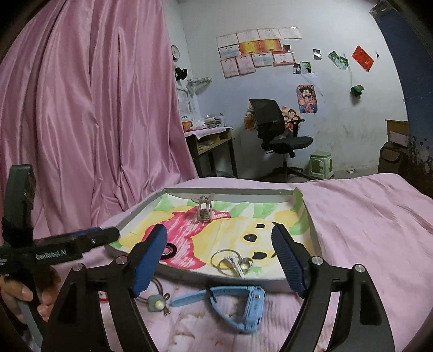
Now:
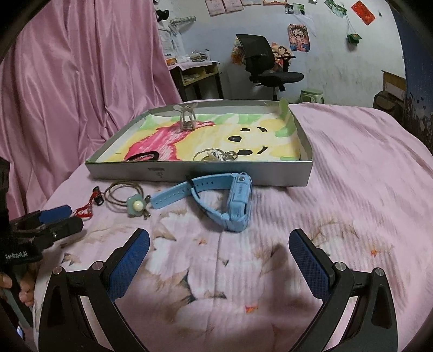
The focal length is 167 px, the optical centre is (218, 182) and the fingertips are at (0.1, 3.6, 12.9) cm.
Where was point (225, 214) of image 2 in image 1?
[240, 324]
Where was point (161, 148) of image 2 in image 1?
[178, 240]
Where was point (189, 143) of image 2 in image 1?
[206, 239]
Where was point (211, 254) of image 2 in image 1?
out of view
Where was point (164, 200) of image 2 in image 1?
[183, 302]
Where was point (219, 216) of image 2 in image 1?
[235, 326]
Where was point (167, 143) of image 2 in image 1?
[184, 234]
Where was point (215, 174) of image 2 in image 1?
[233, 285]
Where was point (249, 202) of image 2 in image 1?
[262, 313]
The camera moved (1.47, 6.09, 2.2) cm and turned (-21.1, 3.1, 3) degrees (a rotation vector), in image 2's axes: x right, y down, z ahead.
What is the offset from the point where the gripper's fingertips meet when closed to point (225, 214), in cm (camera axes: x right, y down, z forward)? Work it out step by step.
In image 1: (240, 324)
Lens distortion: too large to triangulate
Depth ~ 14.2 cm
Right of the camera = (x - centre x) * depth / focal length = (225 - 218) * 14.2 / 167 = 0.6 cm
Down from the camera = (y - centre y) * depth / focal length = (214 - 182) * 14.2 / 167 = 2.7 cm
From the fingertips = (right, down, depth) - fingertips = (0.6, 2.7, 14.2) - (0.1, 3.6, 12.9) = (0.5, -0.9, 1.3) cm
Between the fingers? maybe
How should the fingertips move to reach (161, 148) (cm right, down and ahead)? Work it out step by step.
In image 1: (178, 240)
Lens distortion: too large to triangulate
Depth ~ 28.1 cm
Right of the camera ~ -10.1 cm
Down from the camera ~ -6.1 cm
From the fingertips = (right, down, depth) - fingertips = (-10.1, -6.1, 28.1) - (0.1, 3.6, 12.9) = (-10.2, -9.7, 15.2) cm
Between the fingers? no
